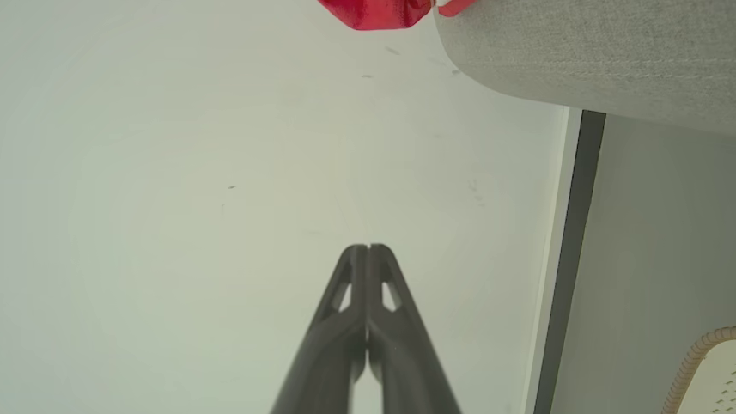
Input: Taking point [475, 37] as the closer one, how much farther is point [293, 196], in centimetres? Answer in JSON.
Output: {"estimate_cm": 30.7}
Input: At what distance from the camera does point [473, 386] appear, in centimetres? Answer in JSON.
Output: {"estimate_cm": 81.7}
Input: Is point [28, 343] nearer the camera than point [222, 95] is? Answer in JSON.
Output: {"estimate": false}
